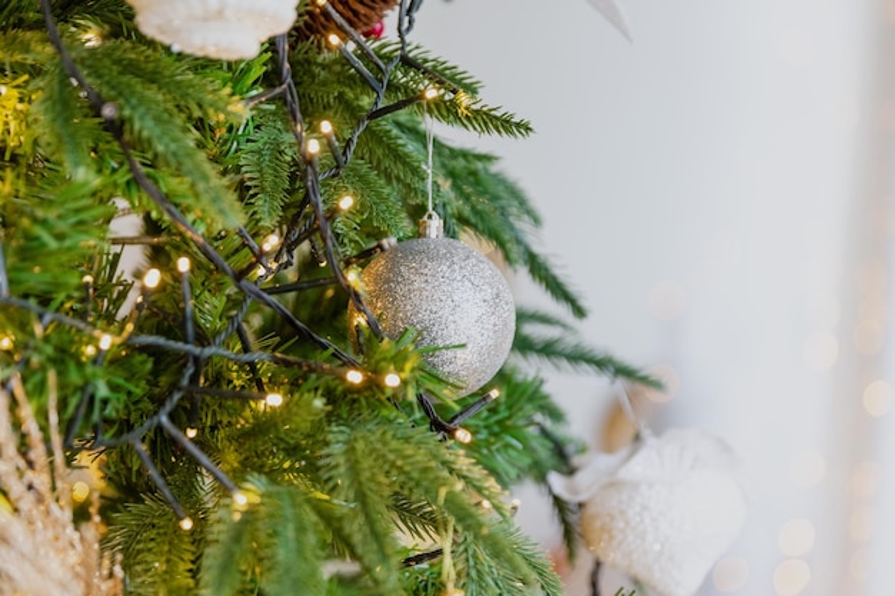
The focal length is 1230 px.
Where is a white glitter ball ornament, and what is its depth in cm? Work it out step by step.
Location: (443, 305)
Edges: (386, 250), (502, 362)
Apparent size = √((502 − 386)² + (362 − 250)²) = 161 px
Physical size ≈ 7.4 cm
Depth = focal length × physical size ÷ apparent size = 1230 × 7.4 ÷ 161 = 56.5 cm
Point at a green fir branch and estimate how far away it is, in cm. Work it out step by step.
Location: (165, 133)
Edges: (100, 46), (233, 225)
Apparent size = √((233 − 100)² + (225 − 46)²) = 223 px
Physical size ≈ 8.6 cm
Depth = focal length × physical size ÷ apparent size = 1230 × 8.6 ÷ 223 = 47.4 cm
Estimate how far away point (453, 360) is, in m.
0.559
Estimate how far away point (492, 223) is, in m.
0.730
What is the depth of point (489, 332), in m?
0.569
